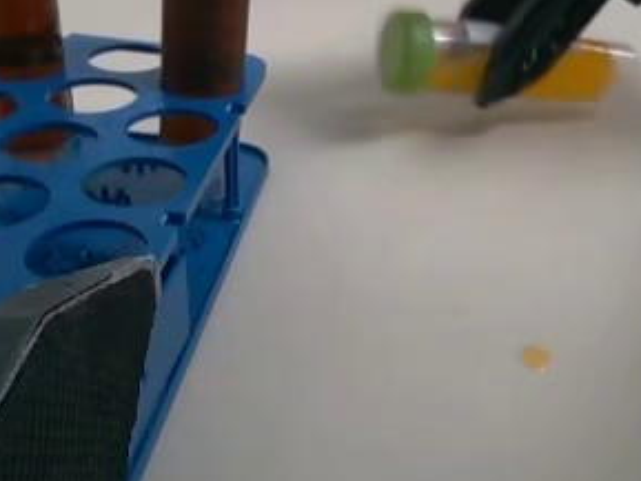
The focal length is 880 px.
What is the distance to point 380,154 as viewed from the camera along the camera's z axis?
0.35m

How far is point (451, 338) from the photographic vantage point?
0.825 feet

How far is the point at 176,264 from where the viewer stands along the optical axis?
0.22m

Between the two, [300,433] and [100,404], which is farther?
[300,433]

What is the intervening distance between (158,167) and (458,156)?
140 millimetres

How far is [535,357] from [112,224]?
0.397 ft

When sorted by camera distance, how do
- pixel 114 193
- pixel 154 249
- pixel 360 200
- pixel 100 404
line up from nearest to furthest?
pixel 100 404, pixel 154 249, pixel 114 193, pixel 360 200

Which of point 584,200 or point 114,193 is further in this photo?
point 584,200

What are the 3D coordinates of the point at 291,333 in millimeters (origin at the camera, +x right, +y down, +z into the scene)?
(-8, 27, 252)

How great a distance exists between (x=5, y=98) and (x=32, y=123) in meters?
0.02

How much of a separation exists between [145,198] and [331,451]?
0.281ft

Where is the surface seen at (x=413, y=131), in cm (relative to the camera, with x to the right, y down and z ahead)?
(3.9, -4.5, 36.4)

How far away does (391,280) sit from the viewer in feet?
0.91

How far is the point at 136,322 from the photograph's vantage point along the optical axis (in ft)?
0.30

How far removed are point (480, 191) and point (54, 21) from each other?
0.526ft

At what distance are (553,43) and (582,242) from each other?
99 millimetres

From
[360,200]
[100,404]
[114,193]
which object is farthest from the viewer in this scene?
[360,200]

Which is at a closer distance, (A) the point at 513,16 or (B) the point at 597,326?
(B) the point at 597,326

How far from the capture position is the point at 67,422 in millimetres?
78

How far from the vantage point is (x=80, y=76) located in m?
0.30

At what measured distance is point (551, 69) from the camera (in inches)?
14.48

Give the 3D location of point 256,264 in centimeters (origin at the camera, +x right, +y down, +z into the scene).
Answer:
(-2.0, 0.8, 28.2)

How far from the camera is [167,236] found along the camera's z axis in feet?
0.70
